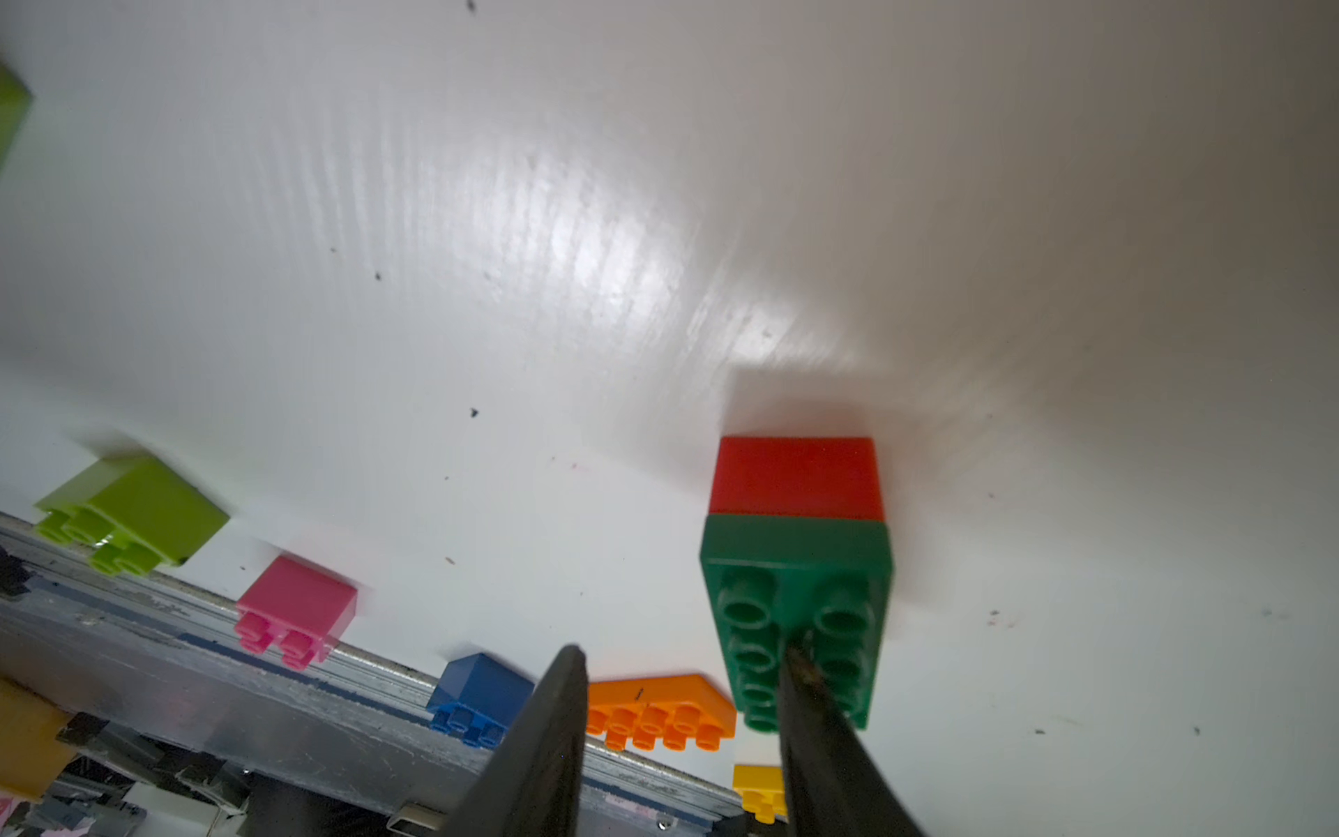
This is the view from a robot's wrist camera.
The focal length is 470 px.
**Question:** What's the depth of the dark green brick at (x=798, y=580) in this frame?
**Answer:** 8.0cm

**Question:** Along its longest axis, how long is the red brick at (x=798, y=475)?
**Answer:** 3.1cm

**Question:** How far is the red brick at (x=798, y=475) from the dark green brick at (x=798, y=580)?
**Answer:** 2.0cm

